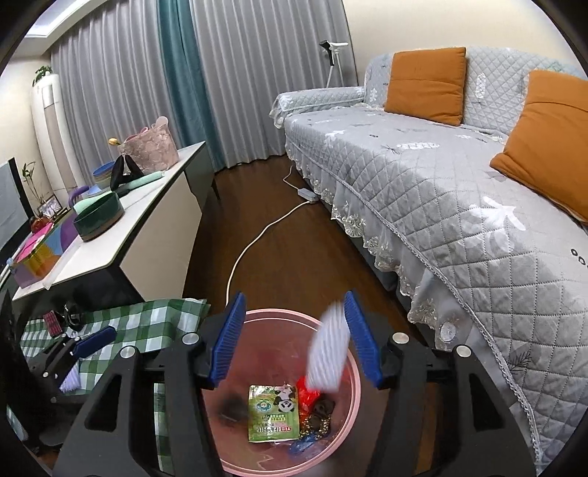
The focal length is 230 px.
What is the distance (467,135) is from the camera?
0.524 meters

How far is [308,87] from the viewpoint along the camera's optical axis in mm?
1747

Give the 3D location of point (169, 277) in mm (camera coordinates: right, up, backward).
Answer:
(-300, -88, -481)

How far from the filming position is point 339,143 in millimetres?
616

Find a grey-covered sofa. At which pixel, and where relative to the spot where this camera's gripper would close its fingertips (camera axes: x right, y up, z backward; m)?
[459,206], offset (0.231, 0.085, -0.122)

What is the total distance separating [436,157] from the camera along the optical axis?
1.209ft

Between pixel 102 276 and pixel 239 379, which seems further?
pixel 239 379

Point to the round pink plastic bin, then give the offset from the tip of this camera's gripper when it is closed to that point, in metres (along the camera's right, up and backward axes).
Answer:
(351,422), offset (0.061, -0.160, -0.050)

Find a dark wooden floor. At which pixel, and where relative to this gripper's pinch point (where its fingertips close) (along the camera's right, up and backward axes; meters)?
[294, 253], offset (0.002, -0.013, -0.740)

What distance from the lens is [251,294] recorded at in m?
0.733

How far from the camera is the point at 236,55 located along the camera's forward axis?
56.55 inches

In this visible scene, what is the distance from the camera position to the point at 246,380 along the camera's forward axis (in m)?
0.372

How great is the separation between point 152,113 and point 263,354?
7.107 ft

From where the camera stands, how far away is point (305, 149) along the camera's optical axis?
0.984m

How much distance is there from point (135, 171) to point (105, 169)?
229 mm

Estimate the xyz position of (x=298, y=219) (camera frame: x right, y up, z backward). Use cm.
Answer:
(2.3, 9.8, -105.8)

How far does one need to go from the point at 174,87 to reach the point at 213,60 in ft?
1.374

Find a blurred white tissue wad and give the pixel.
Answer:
(328, 352)

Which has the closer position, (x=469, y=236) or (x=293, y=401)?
(x=469, y=236)

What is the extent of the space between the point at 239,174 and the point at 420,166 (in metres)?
1.718

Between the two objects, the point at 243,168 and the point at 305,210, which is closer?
the point at 305,210

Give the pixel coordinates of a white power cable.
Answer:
[253,242]
